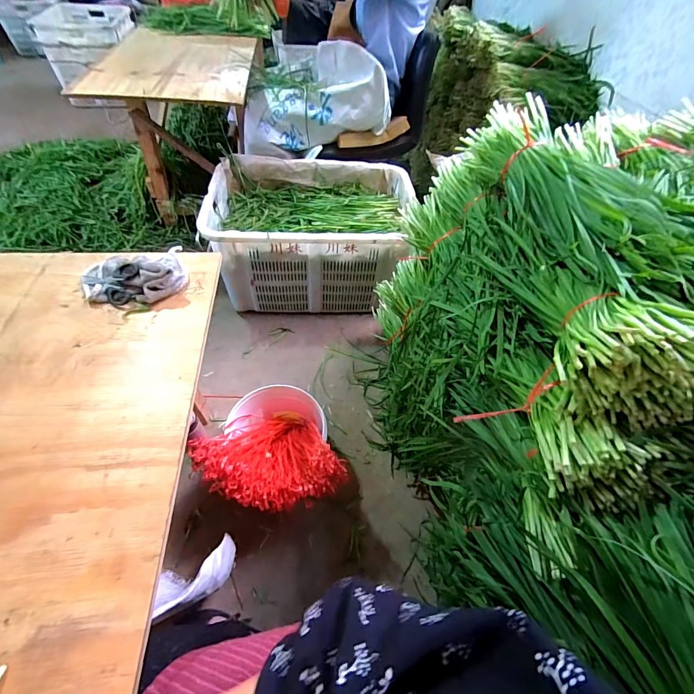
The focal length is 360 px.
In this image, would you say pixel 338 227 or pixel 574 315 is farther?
pixel 338 227

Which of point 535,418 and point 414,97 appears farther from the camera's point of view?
point 414,97

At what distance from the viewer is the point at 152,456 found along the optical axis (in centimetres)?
44.6

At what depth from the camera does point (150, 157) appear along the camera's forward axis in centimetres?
141.8

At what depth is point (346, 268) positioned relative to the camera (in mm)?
1181

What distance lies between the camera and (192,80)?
1.08 meters

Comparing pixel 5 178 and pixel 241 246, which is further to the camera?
pixel 5 178

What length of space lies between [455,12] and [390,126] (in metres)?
0.84

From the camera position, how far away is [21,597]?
352mm

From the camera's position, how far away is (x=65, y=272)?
64.6cm

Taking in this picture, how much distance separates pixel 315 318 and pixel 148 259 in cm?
75.7

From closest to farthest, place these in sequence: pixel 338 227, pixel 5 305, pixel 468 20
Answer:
pixel 5 305
pixel 338 227
pixel 468 20

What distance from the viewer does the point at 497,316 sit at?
1.797 feet

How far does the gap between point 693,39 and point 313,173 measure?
4.030ft

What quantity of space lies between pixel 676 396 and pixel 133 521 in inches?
22.61

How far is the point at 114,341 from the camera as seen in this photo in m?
0.56

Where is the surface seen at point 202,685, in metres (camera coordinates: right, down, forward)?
(-0.145, 0.341, 0.358)

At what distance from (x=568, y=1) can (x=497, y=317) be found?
6.310ft

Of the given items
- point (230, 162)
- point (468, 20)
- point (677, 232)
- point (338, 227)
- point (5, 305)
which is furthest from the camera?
point (468, 20)

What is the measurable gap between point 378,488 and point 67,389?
28.97 inches

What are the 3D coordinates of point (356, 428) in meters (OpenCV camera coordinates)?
(0.028, 0.243, 1.063)

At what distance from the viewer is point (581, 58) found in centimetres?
143.2

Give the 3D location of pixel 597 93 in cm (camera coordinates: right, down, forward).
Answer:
(97.2, -98.4, 137.9)
